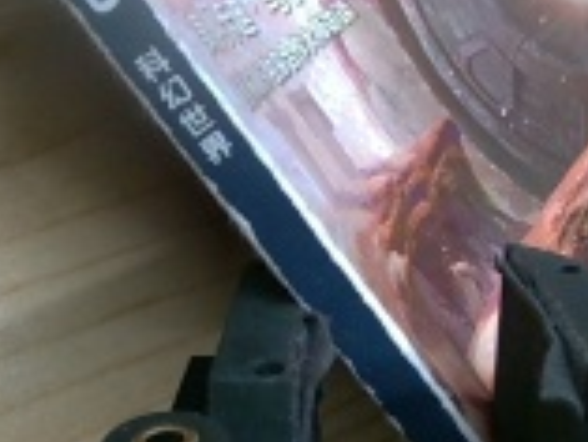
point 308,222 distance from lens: 0.089 m
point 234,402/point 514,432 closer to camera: point 234,402
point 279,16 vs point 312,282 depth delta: 0.027 m
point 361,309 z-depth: 0.090 m
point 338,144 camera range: 0.116 m
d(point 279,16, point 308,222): 0.041 m
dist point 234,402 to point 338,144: 0.052 m
